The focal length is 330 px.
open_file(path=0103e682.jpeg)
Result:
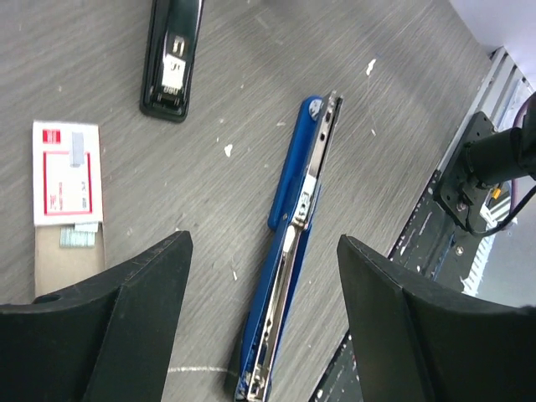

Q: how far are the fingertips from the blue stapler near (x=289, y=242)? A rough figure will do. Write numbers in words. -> twelve centimetres
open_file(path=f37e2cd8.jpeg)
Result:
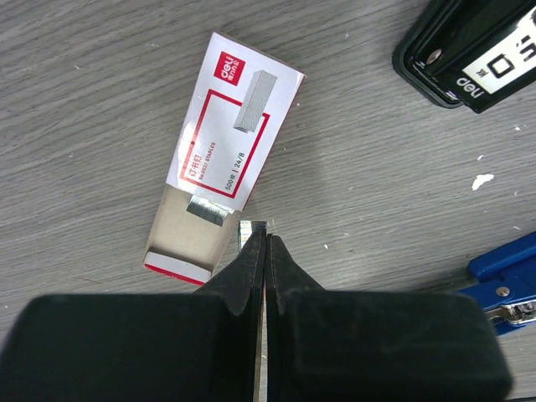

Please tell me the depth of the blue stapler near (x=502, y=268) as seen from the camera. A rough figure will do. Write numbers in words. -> seventeen centimetres
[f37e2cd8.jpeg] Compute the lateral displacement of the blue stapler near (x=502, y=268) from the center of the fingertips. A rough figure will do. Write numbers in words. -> thirteen centimetres right
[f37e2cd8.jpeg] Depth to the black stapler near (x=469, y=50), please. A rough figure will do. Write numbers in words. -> ten centimetres
